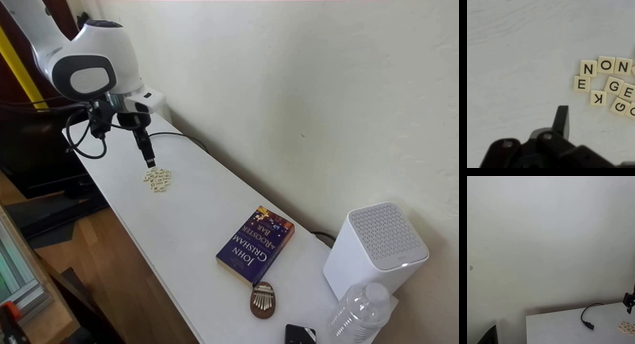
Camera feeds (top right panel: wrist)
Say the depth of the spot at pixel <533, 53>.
26.0 cm.
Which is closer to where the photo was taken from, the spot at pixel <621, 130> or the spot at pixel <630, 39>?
The spot at pixel <630, 39>.
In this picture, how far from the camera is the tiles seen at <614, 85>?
25.3 cm.
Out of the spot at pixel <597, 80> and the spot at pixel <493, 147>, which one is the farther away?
The spot at pixel <597, 80>.
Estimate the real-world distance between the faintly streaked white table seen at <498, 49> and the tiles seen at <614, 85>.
13.8 cm.
